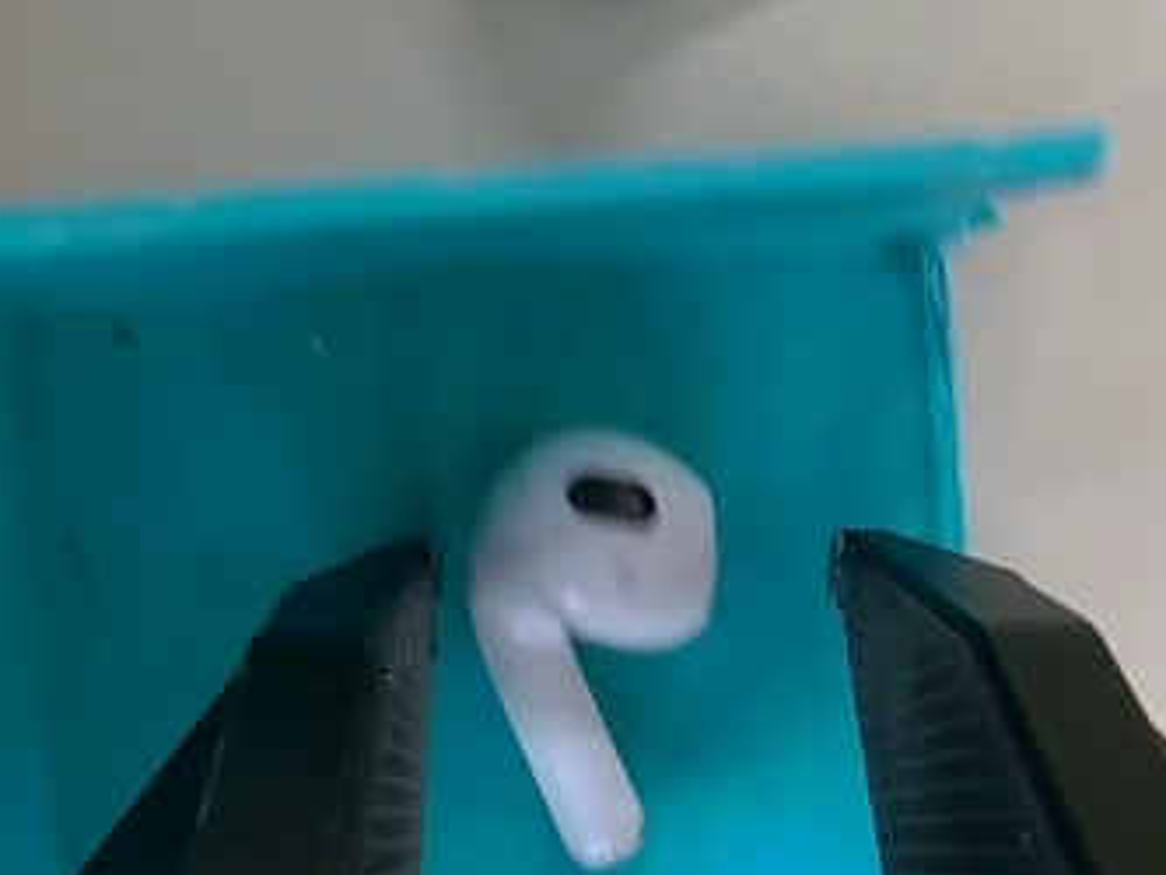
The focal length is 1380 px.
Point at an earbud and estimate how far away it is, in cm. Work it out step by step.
Location: (593, 554)
Endpoints: (536, 779), (633, 439)
Apparent size = √((633 - 536)² + (779 - 439)²) = 354 px
Real size ≈ 2.6 cm
Distance from the camera = focal length · real size / apparent size = 1380 · 2.6 / 354 = 10.1 cm
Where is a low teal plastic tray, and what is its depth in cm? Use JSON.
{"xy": [64, 442], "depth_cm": 10.3}
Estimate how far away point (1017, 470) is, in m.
0.115
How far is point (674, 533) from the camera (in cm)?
9.8
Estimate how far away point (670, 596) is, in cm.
9.8
